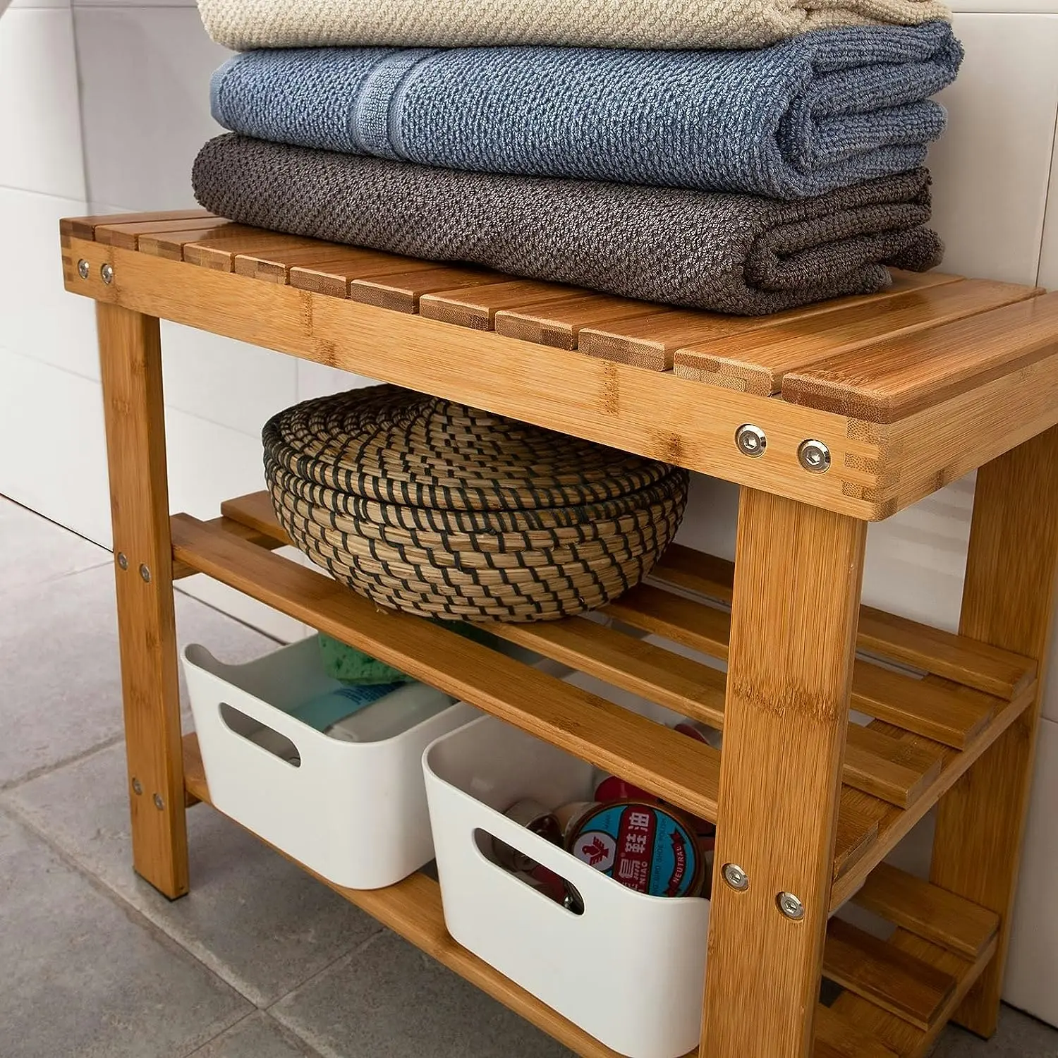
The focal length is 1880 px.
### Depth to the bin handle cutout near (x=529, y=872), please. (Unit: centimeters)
The distance from the camera to the bin handle cutout near (x=529, y=872) comes out to 112 cm.

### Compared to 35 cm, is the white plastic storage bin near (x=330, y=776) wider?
No.

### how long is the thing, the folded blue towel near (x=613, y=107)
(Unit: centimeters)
Taking its longest dimension, the folded blue towel near (x=613, y=107) measures about 35 cm.

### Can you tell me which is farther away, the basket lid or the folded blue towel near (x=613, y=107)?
Between the basket lid and the folded blue towel near (x=613, y=107), the more distant from the lens is the basket lid.

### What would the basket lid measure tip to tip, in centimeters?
Measured along its longest side, the basket lid is about 22 cm.

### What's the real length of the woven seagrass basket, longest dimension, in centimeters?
Measured along its longest side, the woven seagrass basket is about 22 cm.

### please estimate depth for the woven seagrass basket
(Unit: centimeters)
Relative to the camera, the woven seagrass basket sits at a depth of 100 cm.

